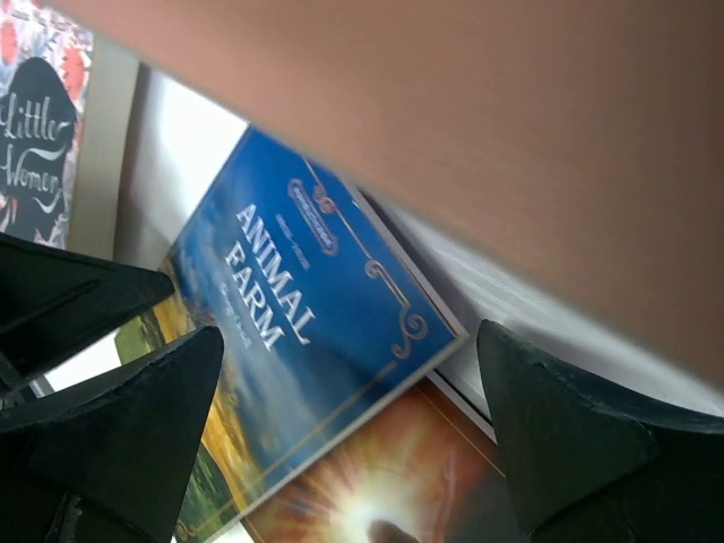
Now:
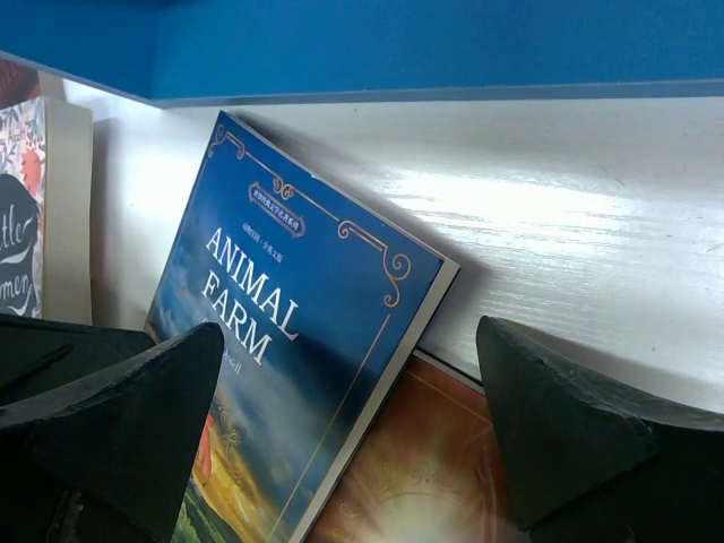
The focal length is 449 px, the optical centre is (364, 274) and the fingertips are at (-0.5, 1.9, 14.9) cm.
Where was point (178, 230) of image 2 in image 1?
[212, 182]
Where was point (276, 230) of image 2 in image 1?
[308, 237]
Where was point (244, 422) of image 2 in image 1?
[245, 390]
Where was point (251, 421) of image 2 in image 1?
[251, 392]
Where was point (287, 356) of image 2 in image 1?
[295, 354]
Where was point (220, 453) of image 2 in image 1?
[218, 405]
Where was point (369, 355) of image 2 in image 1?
[367, 386]
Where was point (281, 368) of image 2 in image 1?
[286, 361]
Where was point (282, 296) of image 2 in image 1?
[301, 301]
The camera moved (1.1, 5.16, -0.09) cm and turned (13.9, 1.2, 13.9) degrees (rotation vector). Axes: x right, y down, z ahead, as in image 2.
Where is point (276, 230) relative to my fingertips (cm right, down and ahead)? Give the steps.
Match in image 1: (308, 237)
Lens distortion: small
With the camera's turn undone = (308, 237) rotated by (-13.9, -1.2, -13.9) degrees = (304, 362)
Shift in y = 362 - 230 = 132 px
Pixels from centre = 362 - 274 = 88 px
Depth = (focal length · move down - pixels from centre · move ahead) / shift = (449 · 5.16 - 88 · (-0.09)) / 132 = (2316.84 - (-7.92)) / 132 = 2324.76 / 132 = 17.6 cm
Right of the camera = (x - centre x) · depth / focal length = (276 - 364) · 17.6 / 449 = -3.4 cm
Down from the camera = (y - centre y) · depth / focal length = (230 - 274) · 17.6 / 449 = -1.7 cm
From the fingertips = (right, down, depth) - fingertips = (-3.4, -1.7, 17.6) - (-0.5, 1.9, 14.9) = (-2.9, -3.6, 2.7) cm
Would closing now pinch that exact spot? no
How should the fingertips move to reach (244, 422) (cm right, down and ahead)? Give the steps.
Match in image 1: (245, 390)
Lens distortion: small
With the camera's turn undone = (245, 390) rotated by (-13.9, -1.2, -13.9) degrees = (271, 547)
Shift in y = 547 - 422 = 125 px
Pixels from centre = 547 - 274 = 273 px
Depth = (focal length · move down - pixels from centre · move ahead) / shift = (449 · 5.16 - 273 · (-0.09)) / 125 = (2316.84 - (-24.57)) / 125 = 2341.41 / 125 = 18.7 cm
Right of the camera = (x - centre x) · depth / focal length = (244 - 364) · 18.7 / 449 = -5.0 cm
Down from the camera = (y - centre y) · depth / focal length = (422 - 274) · 18.7 / 449 = 6.2 cm
From the fingertips = (right, down, depth) - fingertips = (-5.0, 6.2, 18.7) - (-0.5, 1.9, 14.9) = (-4.5, 4.3, 3.8) cm
Would closing now pinch that exact spot? no
